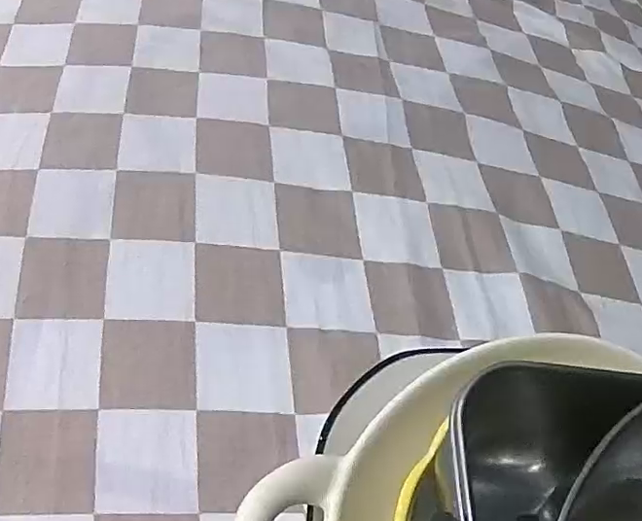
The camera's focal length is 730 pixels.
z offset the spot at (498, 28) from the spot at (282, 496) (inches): 11.8
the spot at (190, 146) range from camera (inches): 13.7
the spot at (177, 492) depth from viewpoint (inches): 9.6
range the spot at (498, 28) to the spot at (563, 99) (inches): 3.0
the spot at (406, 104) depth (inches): 16.0
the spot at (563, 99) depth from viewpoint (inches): 17.7
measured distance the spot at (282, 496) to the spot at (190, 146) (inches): 8.2
